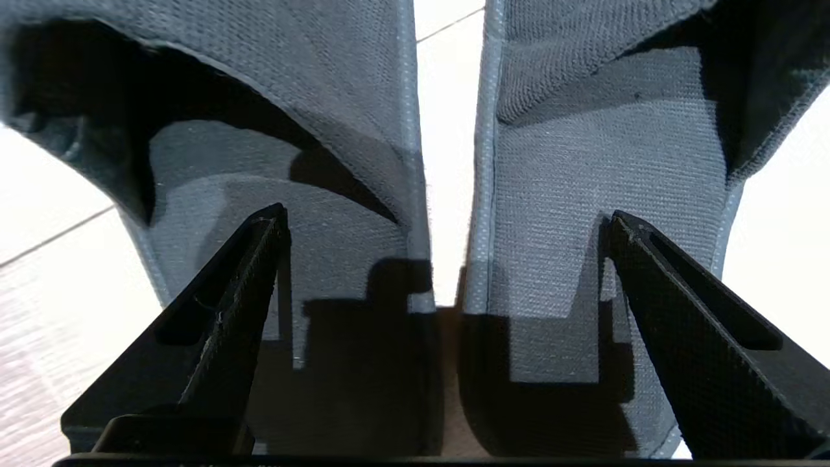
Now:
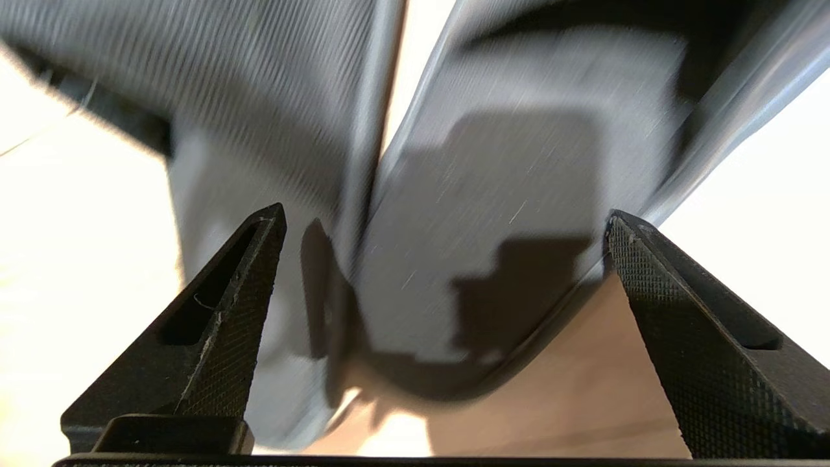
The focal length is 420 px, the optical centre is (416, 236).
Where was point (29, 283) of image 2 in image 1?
out of view
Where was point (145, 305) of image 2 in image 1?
out of view
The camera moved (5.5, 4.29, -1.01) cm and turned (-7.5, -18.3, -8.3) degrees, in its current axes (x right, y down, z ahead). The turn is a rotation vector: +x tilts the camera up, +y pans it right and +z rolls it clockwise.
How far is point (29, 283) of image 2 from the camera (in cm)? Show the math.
Same point in image 1: out of view, so can't triangulate
Estimated depth ≈ 22.3 cm
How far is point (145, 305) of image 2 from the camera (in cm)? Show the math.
Same point in image 1: out of view, so can't triangulate
Estimated depth ≈ 19.9 cm
